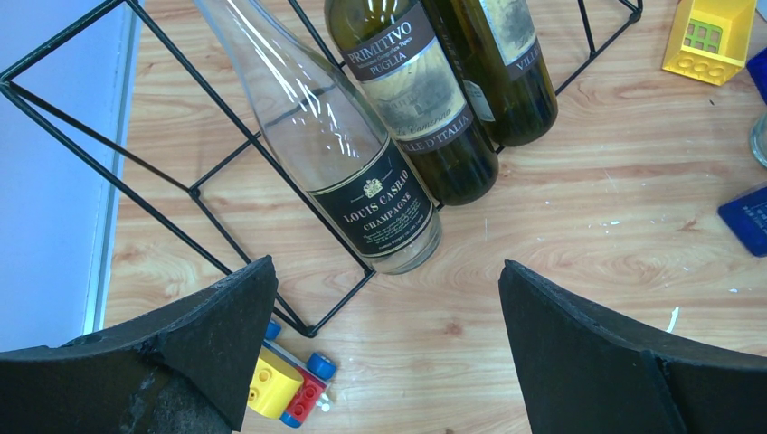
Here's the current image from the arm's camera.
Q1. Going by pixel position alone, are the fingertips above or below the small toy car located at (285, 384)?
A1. above

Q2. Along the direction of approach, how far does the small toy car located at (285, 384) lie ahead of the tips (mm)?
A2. 6 mm

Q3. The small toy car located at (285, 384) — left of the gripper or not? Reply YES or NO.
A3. YES

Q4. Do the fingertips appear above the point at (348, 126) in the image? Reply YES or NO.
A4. NO

